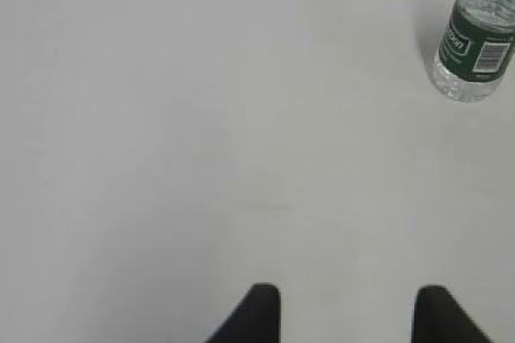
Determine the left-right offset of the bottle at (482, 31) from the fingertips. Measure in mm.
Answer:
99 mm to the right to line up with the bottle at (482, 31).
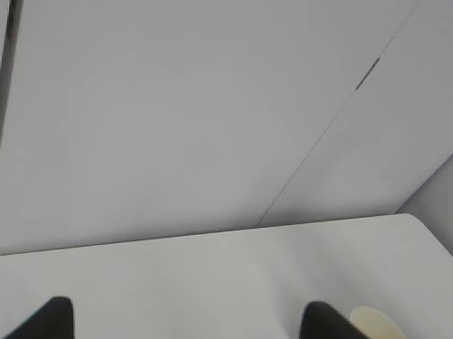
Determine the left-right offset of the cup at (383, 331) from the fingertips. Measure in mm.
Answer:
216 mm to the right to line up with the cup at (383, 331).
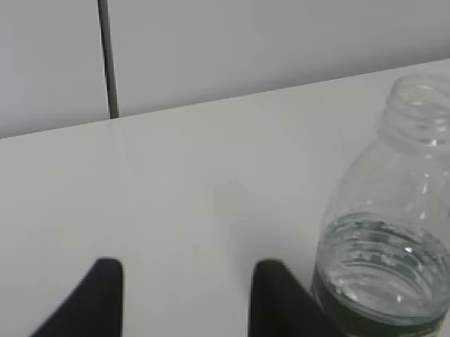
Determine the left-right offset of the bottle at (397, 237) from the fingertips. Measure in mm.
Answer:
84 mm to the right to line up with the bottle at (397, 237).
